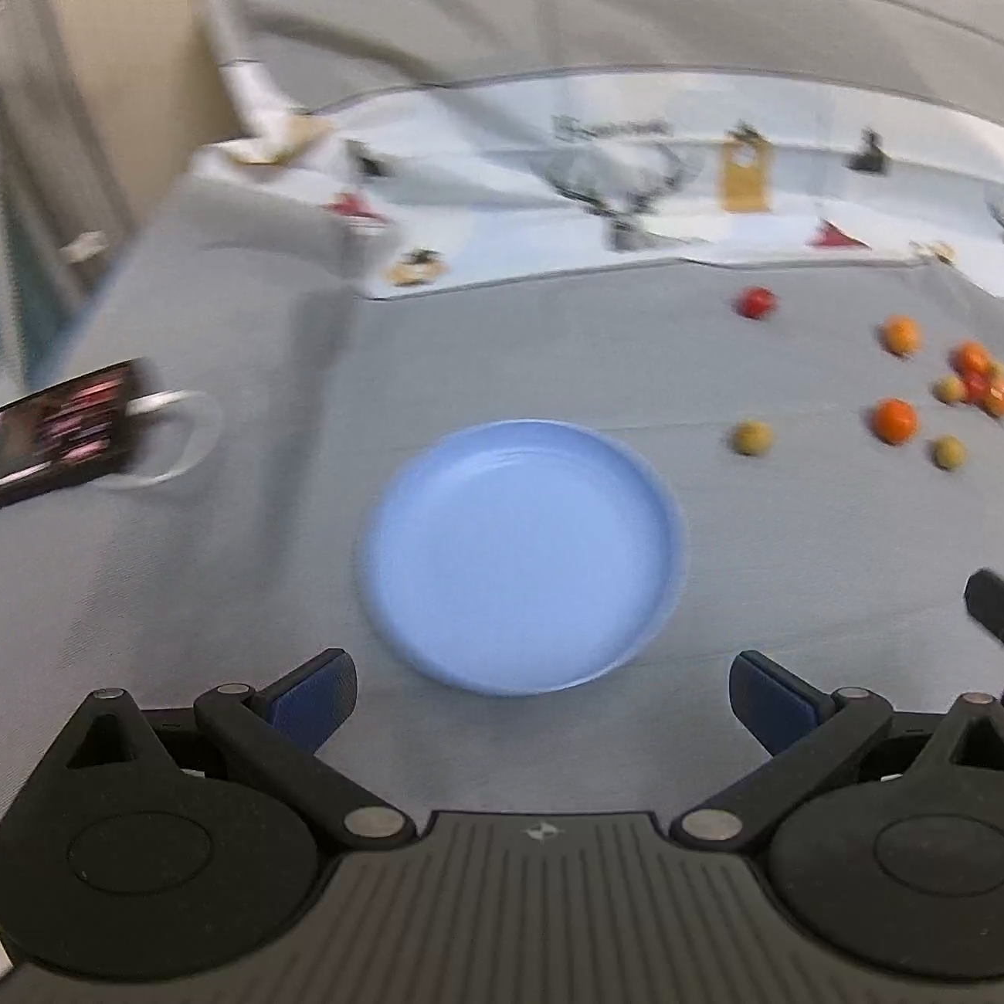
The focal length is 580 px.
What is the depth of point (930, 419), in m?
0.429
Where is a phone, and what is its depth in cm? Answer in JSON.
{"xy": [71, 433], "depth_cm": 23.1}
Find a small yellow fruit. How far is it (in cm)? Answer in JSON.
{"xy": [749, 437], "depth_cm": 41.0}
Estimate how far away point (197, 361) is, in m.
0.305
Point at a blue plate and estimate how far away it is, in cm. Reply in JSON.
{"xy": [526, 548], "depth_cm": 37.3}
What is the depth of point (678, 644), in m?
0.339
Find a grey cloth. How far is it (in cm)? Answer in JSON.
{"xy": [835, 552], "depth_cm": 36.7}
